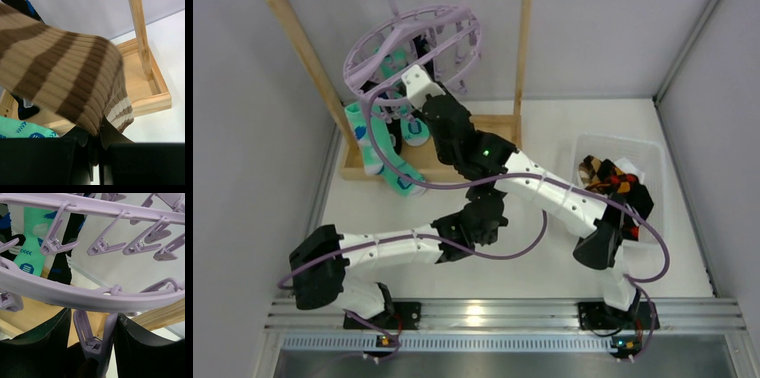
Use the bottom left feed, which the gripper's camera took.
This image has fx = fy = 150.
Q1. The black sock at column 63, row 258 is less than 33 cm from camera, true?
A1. No

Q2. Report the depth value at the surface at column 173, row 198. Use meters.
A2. 0.236 m

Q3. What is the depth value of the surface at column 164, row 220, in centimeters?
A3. 19.1 cm

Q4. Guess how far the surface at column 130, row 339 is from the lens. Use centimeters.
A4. 7.0 cm

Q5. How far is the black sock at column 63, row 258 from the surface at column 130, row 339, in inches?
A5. 17.1 in

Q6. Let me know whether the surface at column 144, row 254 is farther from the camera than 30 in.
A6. No

